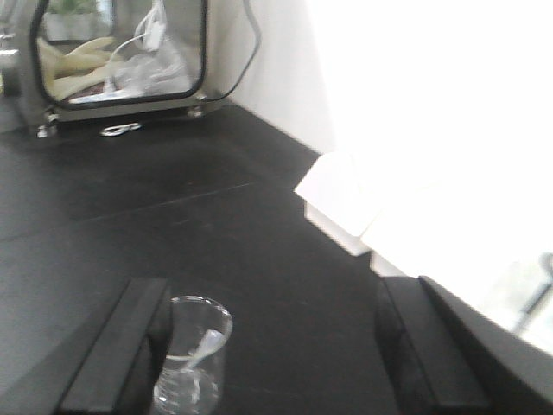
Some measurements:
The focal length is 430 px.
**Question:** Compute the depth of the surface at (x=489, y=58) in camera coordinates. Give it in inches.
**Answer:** 25 inches

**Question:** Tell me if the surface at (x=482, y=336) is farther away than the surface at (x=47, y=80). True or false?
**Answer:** false

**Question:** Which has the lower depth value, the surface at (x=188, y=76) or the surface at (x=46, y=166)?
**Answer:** the surface at (x=46, y=166)

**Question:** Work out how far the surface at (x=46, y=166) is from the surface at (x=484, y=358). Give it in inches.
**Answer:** 36 inches

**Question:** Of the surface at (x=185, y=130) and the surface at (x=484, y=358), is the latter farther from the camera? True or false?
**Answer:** false

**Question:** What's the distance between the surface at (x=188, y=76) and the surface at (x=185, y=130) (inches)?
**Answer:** 6 inches

